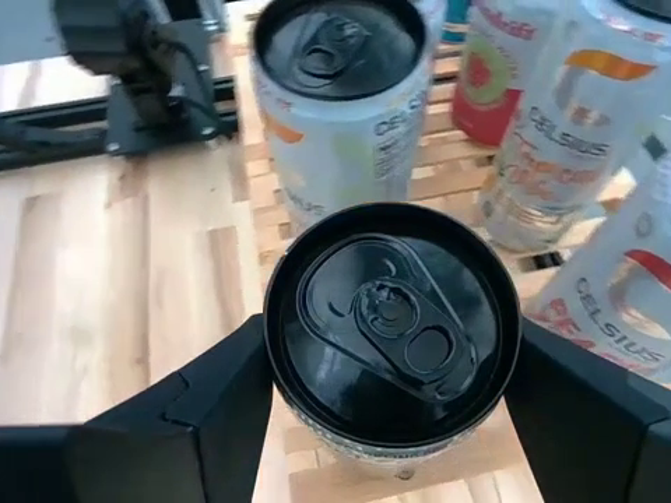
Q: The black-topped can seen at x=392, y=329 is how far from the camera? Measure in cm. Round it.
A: approx. 9 centimetres
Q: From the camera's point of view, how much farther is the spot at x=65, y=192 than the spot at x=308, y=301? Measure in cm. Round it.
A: approx. 41 centimetres
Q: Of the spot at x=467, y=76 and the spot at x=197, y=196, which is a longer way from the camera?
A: the spot at x=197, y=196
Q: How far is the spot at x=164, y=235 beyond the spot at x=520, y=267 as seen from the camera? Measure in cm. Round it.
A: approx. 22 centimetres
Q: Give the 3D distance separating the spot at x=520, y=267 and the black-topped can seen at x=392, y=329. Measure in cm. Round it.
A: approx. 20 centimetres
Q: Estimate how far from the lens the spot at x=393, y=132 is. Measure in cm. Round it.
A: approx. 14 centimetres
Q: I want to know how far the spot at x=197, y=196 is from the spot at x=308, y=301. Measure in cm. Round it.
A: approx. 44 centimetres
